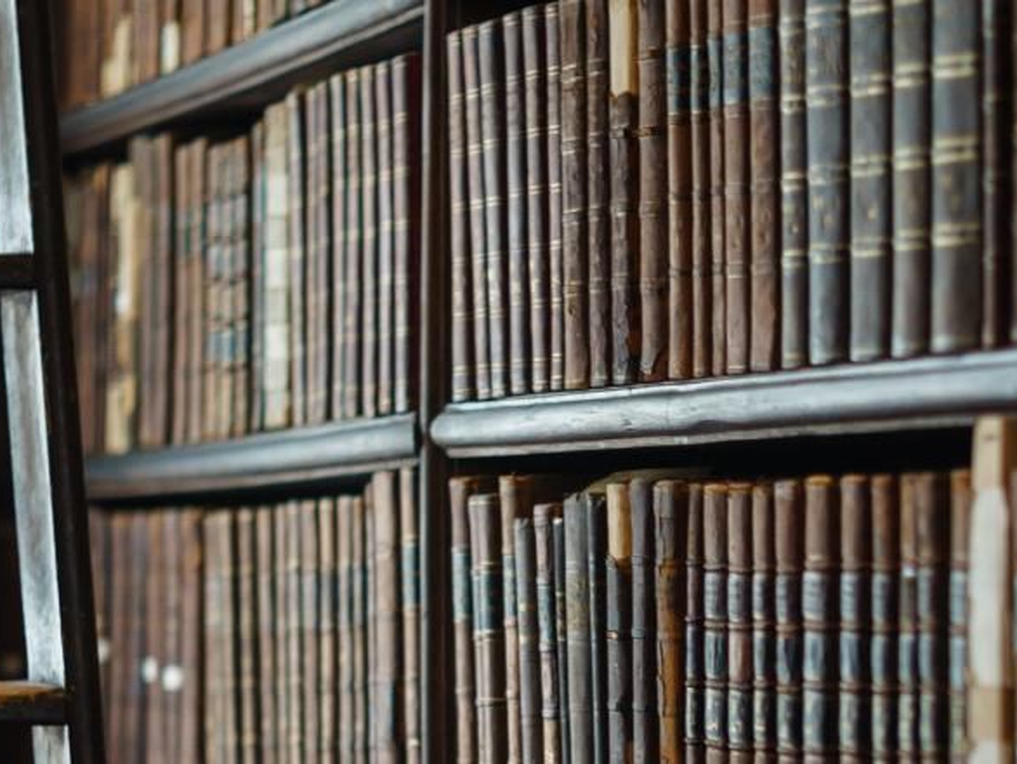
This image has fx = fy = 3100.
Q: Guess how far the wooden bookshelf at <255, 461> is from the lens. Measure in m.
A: 2.42
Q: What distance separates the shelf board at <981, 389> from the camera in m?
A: 1.86
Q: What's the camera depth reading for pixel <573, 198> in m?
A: 2.12
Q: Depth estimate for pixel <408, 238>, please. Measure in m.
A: 2.28
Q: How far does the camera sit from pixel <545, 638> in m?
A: 2.12
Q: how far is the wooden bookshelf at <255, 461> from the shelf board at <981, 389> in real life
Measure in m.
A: 0.78
